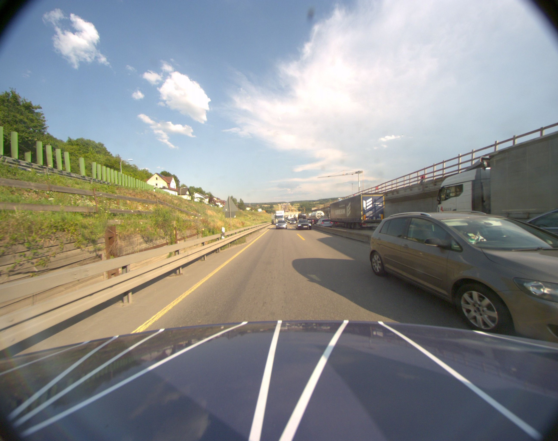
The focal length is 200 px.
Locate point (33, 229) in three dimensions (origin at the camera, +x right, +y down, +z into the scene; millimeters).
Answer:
(-4820, 130, 3837)

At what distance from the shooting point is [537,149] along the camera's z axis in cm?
664

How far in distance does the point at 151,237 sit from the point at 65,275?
2516mm

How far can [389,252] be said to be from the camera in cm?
427

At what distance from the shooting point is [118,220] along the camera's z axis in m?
7.17

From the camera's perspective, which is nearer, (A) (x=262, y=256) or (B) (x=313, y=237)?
(A) (x=262, y=256)

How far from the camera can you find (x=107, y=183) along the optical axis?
53.1 feet

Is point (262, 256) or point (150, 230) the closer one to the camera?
point (150, 230)

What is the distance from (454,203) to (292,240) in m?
9.54

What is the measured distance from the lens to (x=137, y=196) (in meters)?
15.1

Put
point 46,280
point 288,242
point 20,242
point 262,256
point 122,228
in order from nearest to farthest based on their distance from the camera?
point 20,242 < point 46,280 < point 122,228 < point 262,256 < point 288,242

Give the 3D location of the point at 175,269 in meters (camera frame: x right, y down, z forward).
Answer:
(-2.69, 1.19, 5.06)

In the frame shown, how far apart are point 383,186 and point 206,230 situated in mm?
26148

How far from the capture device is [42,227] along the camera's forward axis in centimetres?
421

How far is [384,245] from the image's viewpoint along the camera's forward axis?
4.43 meters

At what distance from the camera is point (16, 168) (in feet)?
26.9

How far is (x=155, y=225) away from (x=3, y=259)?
403 cm

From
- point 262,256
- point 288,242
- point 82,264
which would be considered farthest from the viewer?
point 288,242

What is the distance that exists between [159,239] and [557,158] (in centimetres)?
1370

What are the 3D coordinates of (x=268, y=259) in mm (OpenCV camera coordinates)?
(-473, 1543, 8277)

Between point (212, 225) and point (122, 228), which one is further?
point (212, 225)

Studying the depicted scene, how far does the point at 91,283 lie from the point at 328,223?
26.2m

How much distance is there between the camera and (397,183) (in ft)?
83.4
